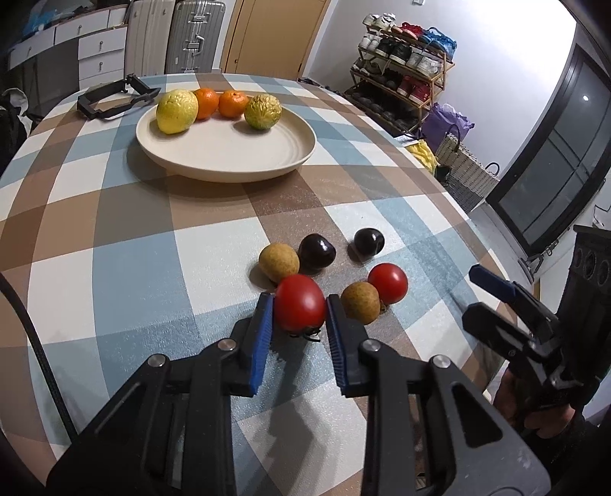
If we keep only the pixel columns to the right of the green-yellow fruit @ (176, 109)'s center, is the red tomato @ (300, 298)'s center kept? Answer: yes
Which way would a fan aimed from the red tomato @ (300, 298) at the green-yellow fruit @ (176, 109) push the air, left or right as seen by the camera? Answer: left
